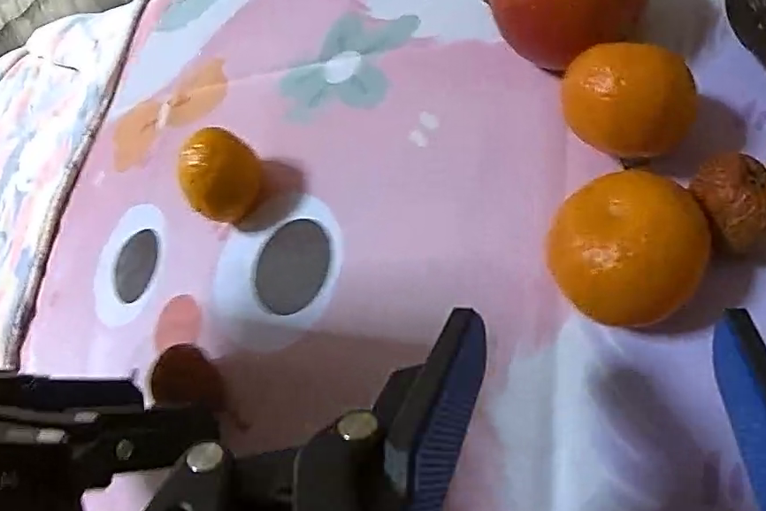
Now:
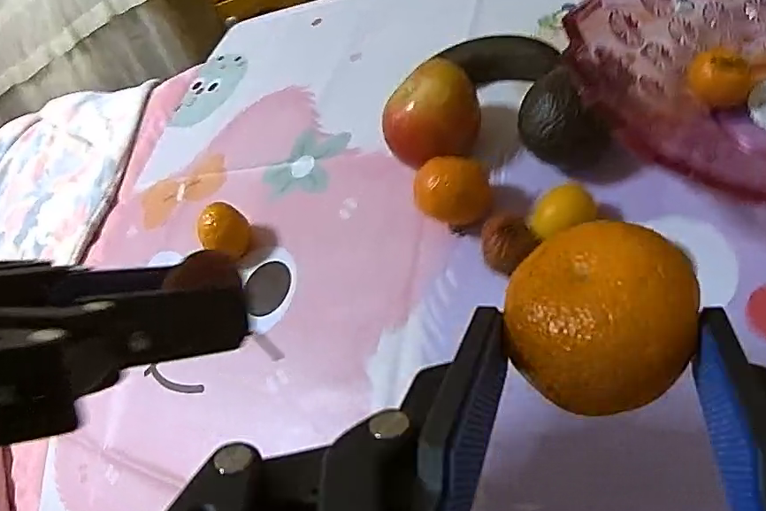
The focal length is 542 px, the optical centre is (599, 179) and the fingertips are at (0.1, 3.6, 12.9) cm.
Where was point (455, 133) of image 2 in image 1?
[620, 5]
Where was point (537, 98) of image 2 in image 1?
out of view
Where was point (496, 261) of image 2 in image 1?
[726, 211]
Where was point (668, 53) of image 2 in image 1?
out of view
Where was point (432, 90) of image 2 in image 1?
out of view
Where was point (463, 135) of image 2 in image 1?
[628, 11]
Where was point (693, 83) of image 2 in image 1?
out of view
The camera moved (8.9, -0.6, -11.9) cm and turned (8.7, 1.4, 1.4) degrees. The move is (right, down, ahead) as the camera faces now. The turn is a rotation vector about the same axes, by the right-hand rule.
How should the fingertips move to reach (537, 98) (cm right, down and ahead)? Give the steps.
Match in image 1: out of view, so can't triangulate
Depth by eye: about 30.4 cm
Right of the camera = (x - centre x) * depth / focal length = (537 - 599) * 30.4 / 542 = -3.5 cm
Down from the camera = (y - centre y) * depth / focal length = (98 - 179) * 30.4 / 542 = -4.5 cm
Offset = (right, down, depth) - fingertips = (-3.5, -4.5, 30.4) - (0.1, 3.6, 12.9) = (-3.6, -8.1, 17.5) cm
If I closed now, would that point be between the fingertips? no
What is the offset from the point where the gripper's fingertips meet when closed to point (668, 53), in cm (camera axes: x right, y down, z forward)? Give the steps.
Match in image 1: out of view, so can't triangulate
Depth by eye: about 35.9 cm
Right of the camera: about 4.7 cm
Down from the camera: about -8.5 cm
Offset = (right, down, depth) - fingertips = (4.7, -8.5, 35.9) - (0.1, 3.6, 12.9) = (4.6, -12.1, 23.0) cm
If I closed now, would that point be between the fingertips? no
